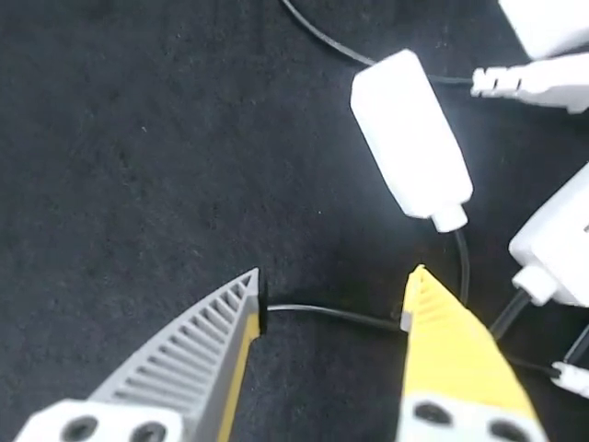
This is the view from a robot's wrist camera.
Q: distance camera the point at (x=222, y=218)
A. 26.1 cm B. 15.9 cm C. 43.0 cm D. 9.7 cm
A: B.
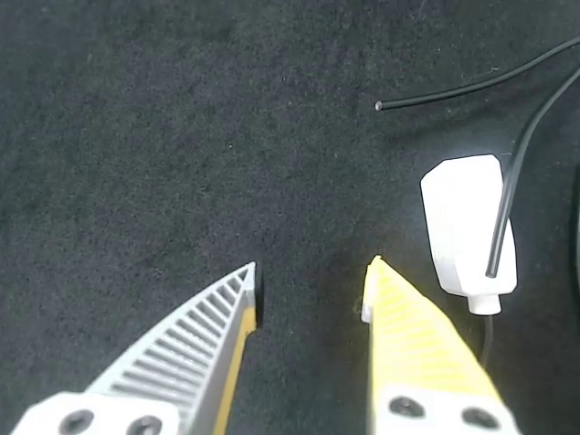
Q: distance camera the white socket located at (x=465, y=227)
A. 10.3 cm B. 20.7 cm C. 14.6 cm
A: C.
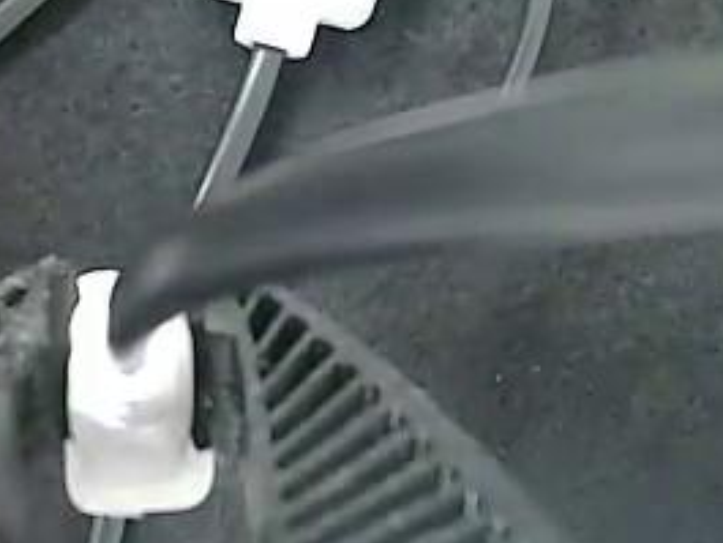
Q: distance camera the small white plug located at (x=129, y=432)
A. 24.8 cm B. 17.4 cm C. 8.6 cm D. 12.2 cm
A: D.
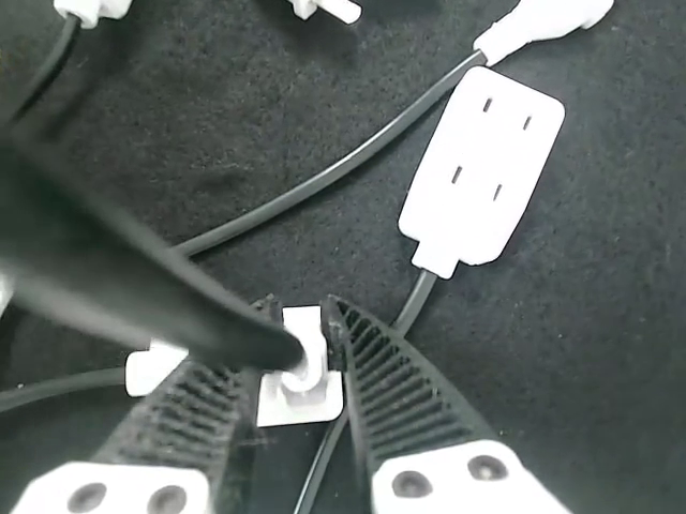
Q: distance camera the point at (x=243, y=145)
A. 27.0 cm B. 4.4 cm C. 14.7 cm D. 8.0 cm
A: C.
